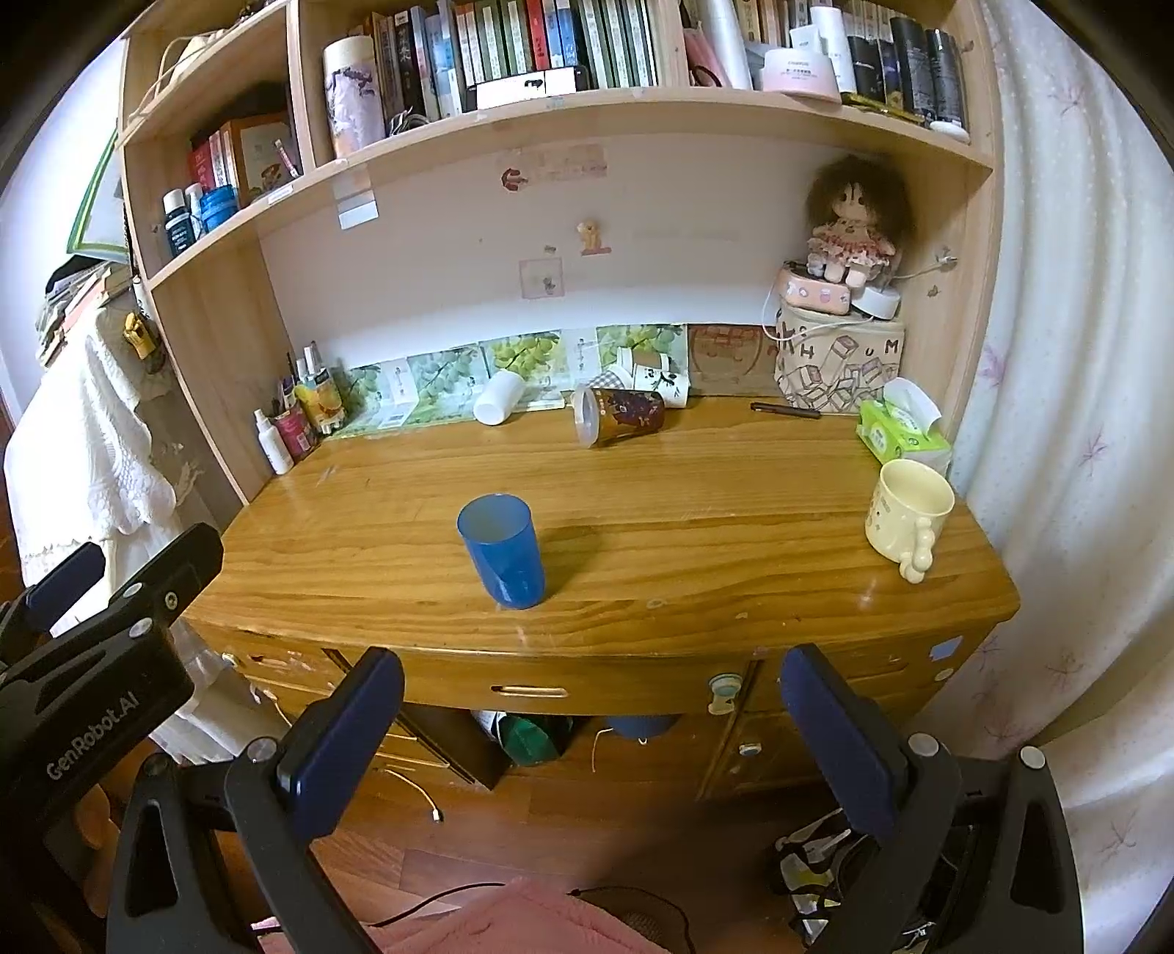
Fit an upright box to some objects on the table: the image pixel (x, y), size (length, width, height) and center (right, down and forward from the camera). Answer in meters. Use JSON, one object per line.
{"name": "blue plastic cup", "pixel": [497, 532], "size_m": [0.066, 0.054, 0.103], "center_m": [-0.074, 0.079, 0.419]}

